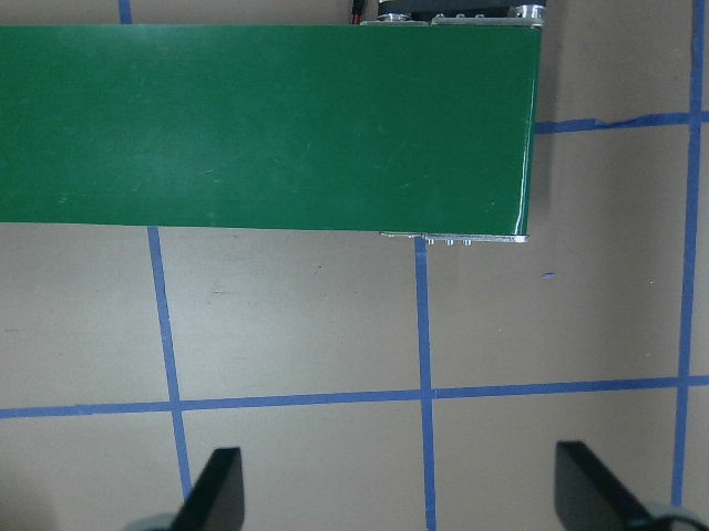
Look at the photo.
what is distance of the surface at (427, 406) to the camera
Tell me briefly.

Estimated at 49.6 cm.

What's the camera's distance to the surface at (318, 498)? Tell me briefly.

51.9 cm from the camera.

What's the z-distance of the surface at (563, 375) from the camera? Tell me briefly.

Close to 48.6 cm.

